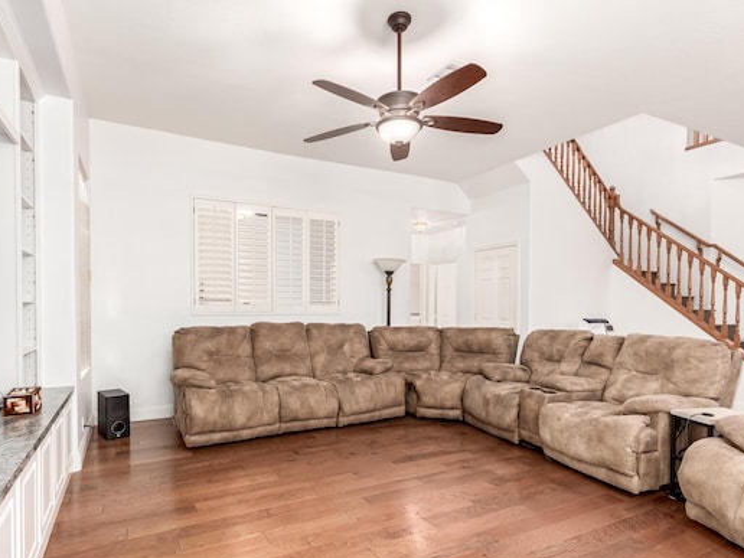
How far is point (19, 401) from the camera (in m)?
2.273
